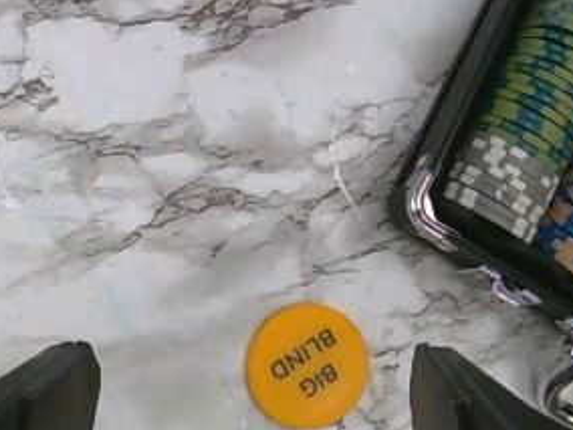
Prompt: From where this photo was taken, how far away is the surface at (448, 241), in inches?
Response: 11.4 inches or so.

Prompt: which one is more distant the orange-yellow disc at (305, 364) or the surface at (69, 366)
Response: My answer is the orange-yellow disc at (305, 364).

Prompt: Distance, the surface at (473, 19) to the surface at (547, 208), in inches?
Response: Looks like 3.6 inches.

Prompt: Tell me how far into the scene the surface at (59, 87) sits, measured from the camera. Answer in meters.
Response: 0.289 meters or so.

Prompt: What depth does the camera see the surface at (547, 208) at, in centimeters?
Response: 29.4 centimeters or so.

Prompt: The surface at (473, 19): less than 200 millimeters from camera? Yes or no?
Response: No

